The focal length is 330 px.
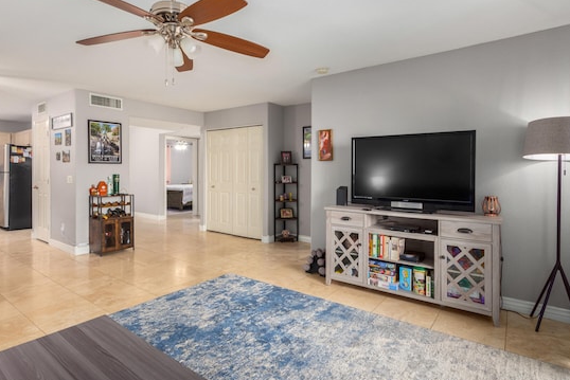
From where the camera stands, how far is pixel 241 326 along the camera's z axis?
8.73ft

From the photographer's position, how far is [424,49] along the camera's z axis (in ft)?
10.9

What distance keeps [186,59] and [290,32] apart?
3.07 ft

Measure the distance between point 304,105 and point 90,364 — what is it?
520 cm

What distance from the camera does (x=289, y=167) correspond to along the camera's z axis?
6076 mm

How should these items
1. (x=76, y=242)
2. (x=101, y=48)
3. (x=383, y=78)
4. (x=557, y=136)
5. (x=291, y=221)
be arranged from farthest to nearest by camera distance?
(x=291, y=221) → (x=76, y=242) → (x=383, y=78) → (x=101, y=48) → (x=557, y=136)

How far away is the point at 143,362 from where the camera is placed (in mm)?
1447

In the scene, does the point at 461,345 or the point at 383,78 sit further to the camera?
the point at 383,78

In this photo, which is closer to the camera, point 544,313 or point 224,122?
point 544,313

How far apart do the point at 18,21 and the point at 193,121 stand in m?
4.02

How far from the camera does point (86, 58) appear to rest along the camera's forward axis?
335 centimetres

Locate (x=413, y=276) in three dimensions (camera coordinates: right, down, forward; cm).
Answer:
(122, 83, 326)

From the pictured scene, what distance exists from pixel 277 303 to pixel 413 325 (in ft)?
3.89

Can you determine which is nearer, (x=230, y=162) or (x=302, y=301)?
(x=302, y=301)

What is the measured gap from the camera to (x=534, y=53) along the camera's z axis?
301 cm

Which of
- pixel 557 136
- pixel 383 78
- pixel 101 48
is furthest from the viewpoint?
pixel 383 78

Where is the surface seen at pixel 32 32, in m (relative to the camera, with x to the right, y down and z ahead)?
(-2.20, -1.37, 2.68)

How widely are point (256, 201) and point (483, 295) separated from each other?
3898 millimetres

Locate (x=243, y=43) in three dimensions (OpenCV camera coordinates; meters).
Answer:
(-0.30, -1.03, 2.27)

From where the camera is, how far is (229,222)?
21.3ft

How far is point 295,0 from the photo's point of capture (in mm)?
2316

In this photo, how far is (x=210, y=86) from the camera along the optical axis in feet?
15.1

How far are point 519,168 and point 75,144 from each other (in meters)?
5.42
